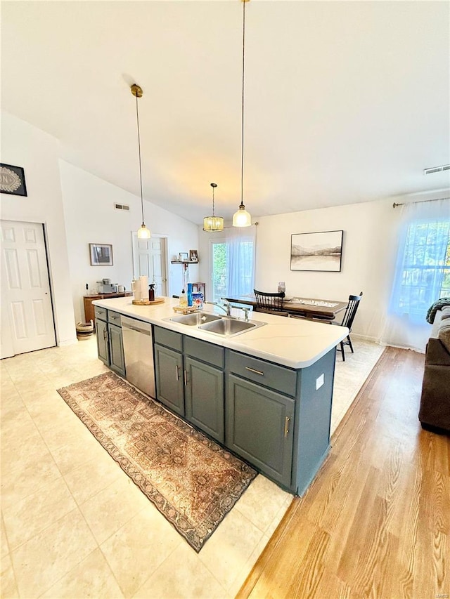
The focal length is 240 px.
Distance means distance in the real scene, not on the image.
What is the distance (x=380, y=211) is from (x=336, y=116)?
2225 millimetres

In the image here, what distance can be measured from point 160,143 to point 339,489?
162 inches

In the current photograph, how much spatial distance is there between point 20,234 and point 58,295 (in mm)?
1008

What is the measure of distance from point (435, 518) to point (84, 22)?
13.6 feet

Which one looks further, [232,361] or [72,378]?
[72,378]

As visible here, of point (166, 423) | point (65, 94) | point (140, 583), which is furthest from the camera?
point (65, 94)

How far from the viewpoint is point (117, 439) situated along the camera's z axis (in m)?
1.92

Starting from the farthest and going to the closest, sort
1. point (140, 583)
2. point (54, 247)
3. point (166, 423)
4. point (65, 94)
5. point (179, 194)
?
point (179, 194), point (54, 247), point (65, 94), point (166, 423), point (140, 583)

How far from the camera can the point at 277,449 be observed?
1451 millimetres

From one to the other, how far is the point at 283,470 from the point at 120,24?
3385 millimetres

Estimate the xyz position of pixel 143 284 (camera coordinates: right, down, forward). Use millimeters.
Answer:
(-997, -180, 2926)

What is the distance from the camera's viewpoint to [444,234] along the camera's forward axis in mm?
3422

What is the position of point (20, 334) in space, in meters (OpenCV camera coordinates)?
(-3.07, 0.53, 3.61)

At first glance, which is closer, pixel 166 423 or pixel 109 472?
pixel 109 472

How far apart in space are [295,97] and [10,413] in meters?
3.95

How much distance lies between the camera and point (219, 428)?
177 cm

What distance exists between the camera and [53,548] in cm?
120

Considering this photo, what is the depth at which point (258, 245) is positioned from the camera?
5.52 meters

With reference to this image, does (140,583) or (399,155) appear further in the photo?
(399,155)

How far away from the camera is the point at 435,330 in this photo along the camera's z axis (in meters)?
2.44

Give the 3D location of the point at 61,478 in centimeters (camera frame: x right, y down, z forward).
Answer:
(-108, 119, 159)

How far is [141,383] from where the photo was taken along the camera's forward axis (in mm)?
2516

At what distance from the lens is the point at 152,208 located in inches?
226
